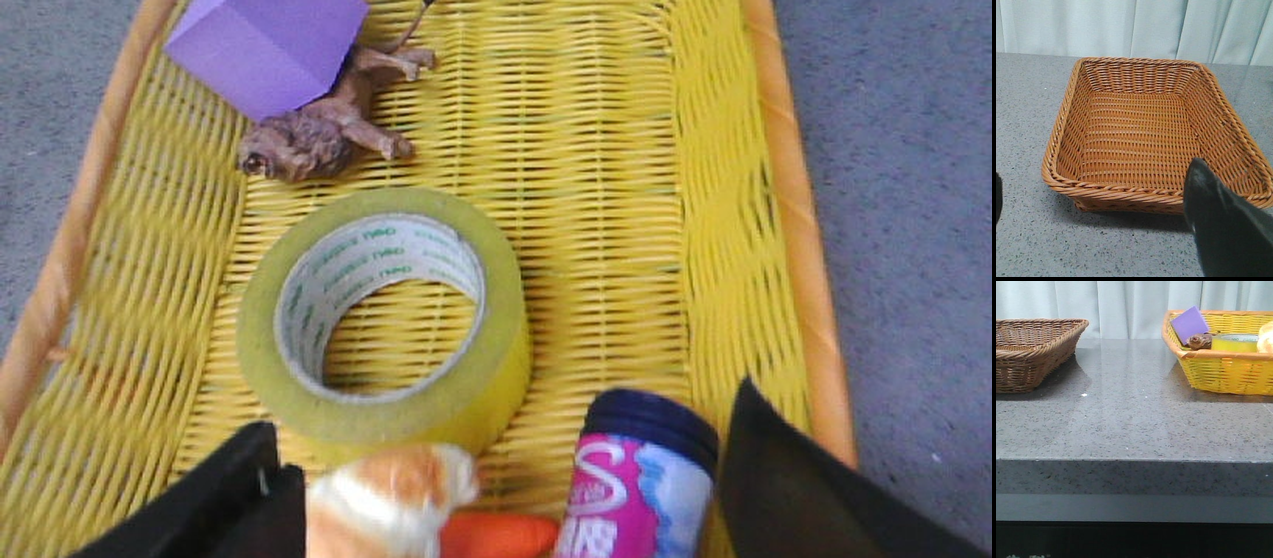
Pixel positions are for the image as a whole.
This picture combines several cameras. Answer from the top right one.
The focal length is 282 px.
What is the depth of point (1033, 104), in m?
0.517
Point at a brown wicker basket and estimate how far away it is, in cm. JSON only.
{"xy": [1146, 189], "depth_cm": 26.9}
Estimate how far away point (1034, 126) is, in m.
0.461
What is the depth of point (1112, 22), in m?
0.667
